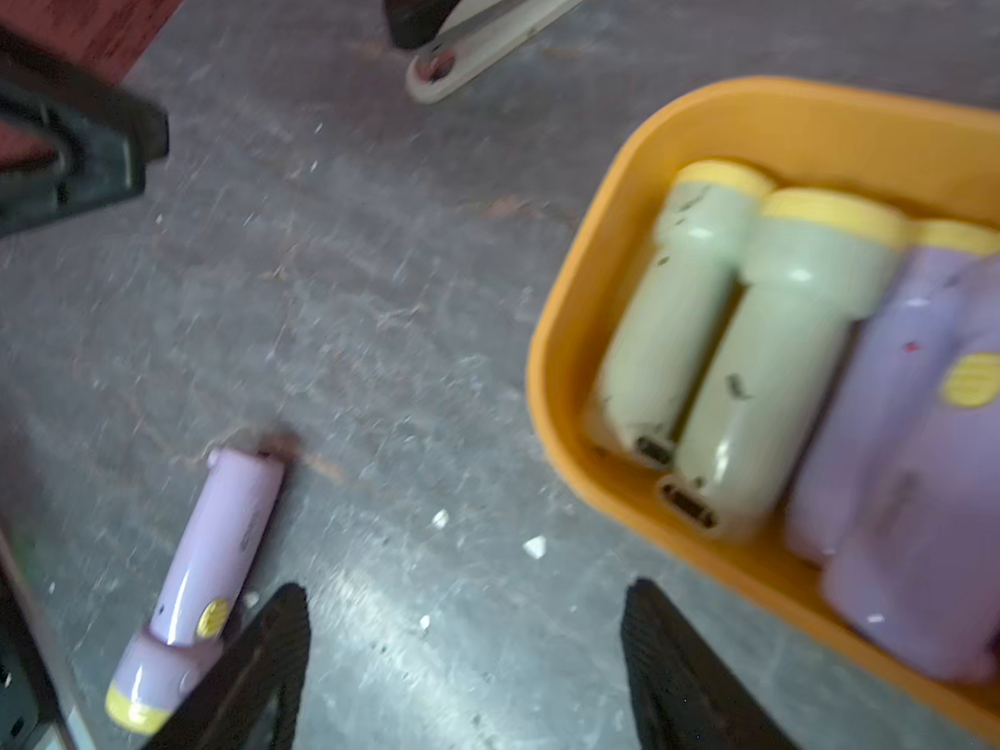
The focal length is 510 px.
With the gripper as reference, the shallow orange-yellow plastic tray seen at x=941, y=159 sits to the right.
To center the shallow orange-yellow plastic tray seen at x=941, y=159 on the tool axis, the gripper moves 169 mm to the right and 56 mm up.
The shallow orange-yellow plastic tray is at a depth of 181 mm.
